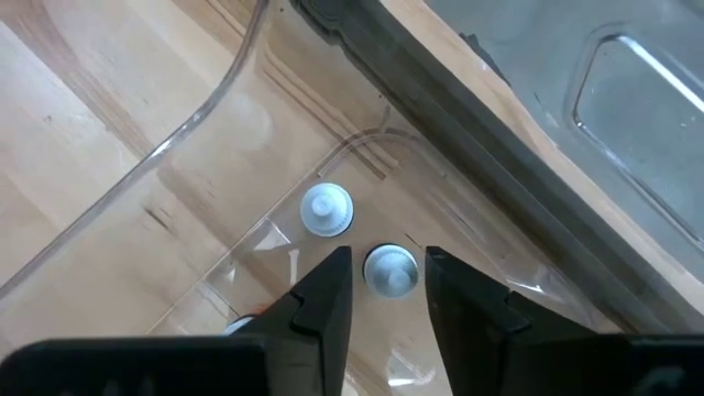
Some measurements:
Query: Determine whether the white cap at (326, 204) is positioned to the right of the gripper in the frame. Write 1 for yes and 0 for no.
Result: 0
